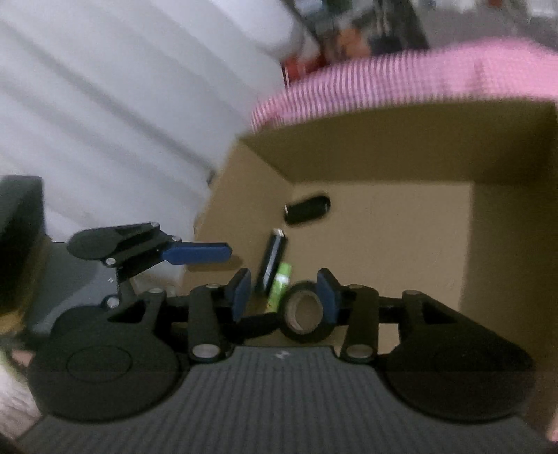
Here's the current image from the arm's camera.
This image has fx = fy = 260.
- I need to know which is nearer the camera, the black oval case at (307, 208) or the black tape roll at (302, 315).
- The black tape roll.
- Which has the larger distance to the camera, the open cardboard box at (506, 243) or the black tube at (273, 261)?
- The black tube.
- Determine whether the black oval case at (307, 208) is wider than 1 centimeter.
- Yes.
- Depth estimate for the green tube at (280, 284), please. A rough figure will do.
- 11 inches.
